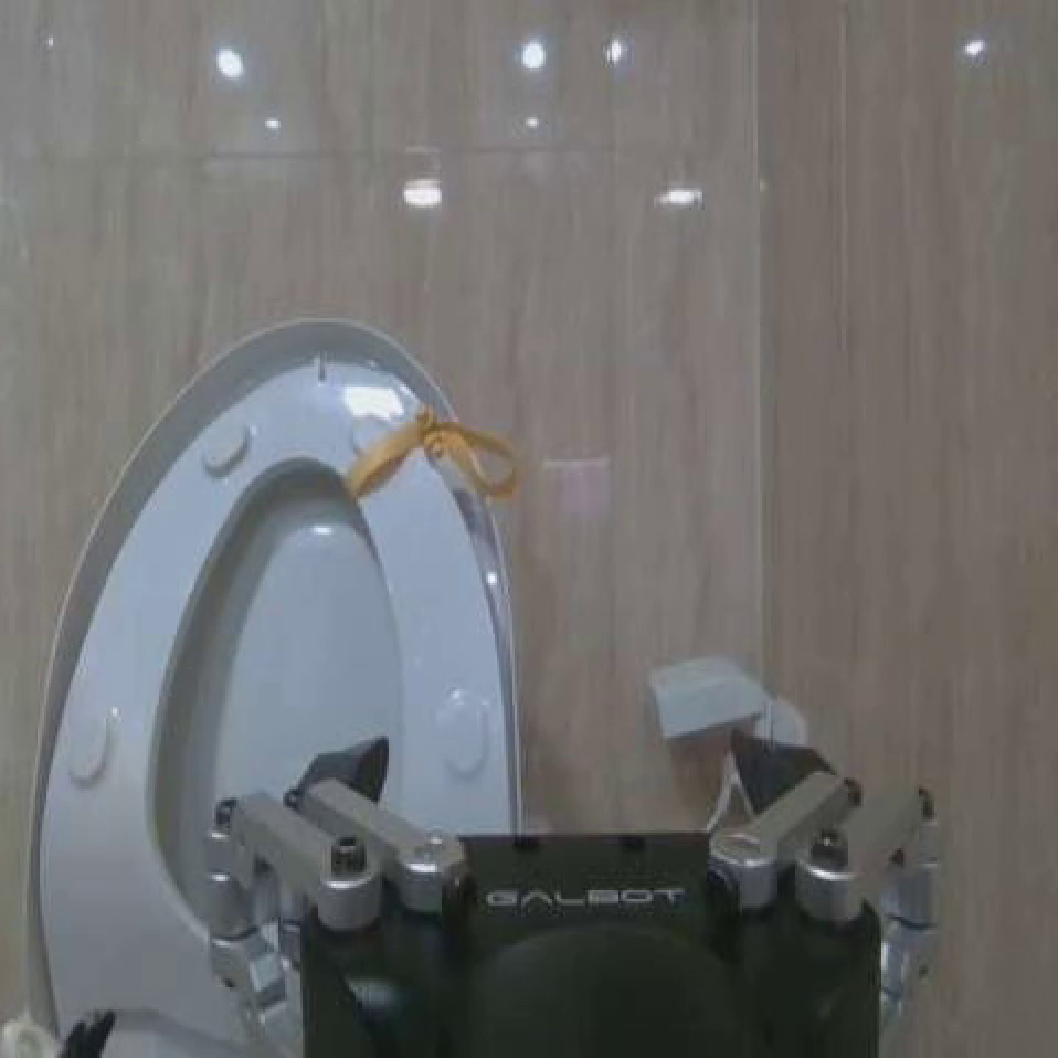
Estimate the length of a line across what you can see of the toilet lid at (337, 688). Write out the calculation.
Actual size ≈ 39.0 cm
Edges: (47, 688), (513, 688)
Size in pixels = 513 - 47 = 466 px
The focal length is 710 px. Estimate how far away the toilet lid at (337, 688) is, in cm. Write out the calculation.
Distance = focal length * actual size / size in pixels = 710 * 39.0 / 466 = 59.4 cm
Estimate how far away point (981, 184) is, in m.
0.449
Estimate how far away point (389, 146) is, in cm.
90.5
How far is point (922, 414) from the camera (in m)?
0.522
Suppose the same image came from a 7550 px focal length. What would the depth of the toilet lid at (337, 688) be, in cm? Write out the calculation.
Distance = focal length * actual size / size in pixels = 7550 * 39.0 / 466 = 631.9 cm
